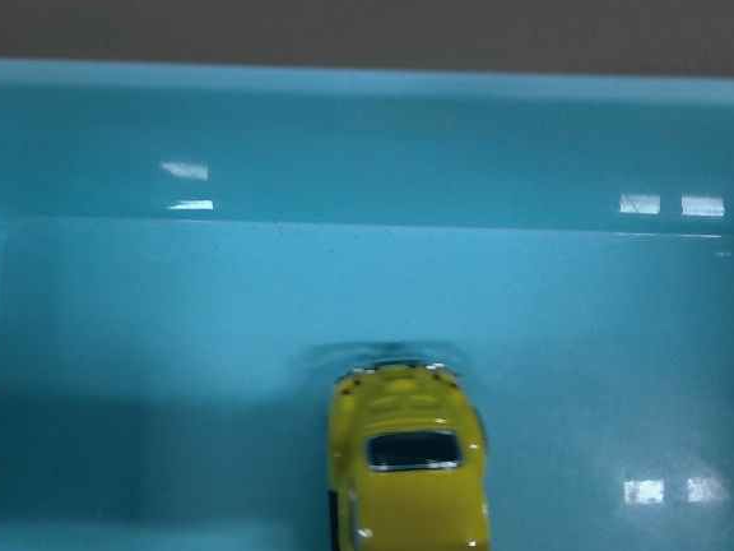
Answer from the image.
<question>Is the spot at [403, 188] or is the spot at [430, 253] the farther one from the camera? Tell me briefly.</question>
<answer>Farther: the spot at [430, 253]</answer>
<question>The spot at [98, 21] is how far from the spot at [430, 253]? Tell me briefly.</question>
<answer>Approximately 143 mm.</answer>
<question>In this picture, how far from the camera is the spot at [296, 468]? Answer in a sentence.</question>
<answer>I'd estimate 190 mm.</answer>
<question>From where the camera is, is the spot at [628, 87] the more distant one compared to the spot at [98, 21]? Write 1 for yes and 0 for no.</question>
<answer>0</answer>
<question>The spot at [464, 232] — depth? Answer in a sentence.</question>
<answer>I'd say 196 mm.</answer>
